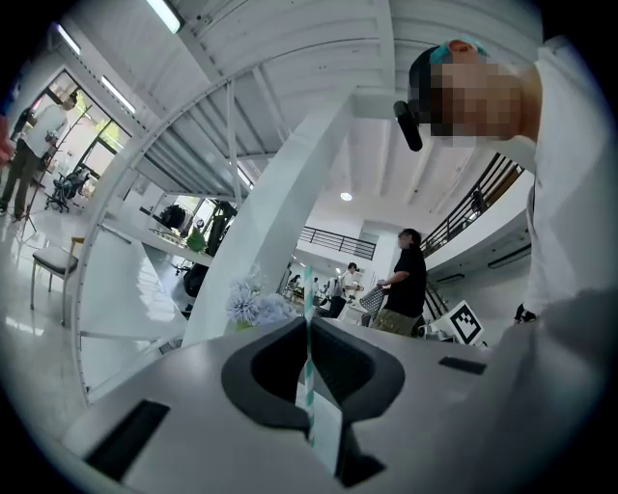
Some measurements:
Prompt: Find the depth of the spot at pixel (262, 210).
Response: 56.3 centimeters

Prompt: What is the depth value of the spot at pixel (428, 156)?
Response: 338.8 centimeters

Prompt: If I'm looking through this camera, how far away is the spot at pixel (261, 117)?
Response: 68.9 centimeters

Prompt: What's the z-distance of the spot at pixel (310, 253) from the camera?
Response: 660.6 centimeters

Prompt: Measure how much further back the spot at pixel (260, 143) is relative to the spot at pixel (343, 357).
Response: 81.6 centimeters

Prompt: How far away from the viewer does the spot at pixel (273, 248) sit?
Response: 57.4 centimeters

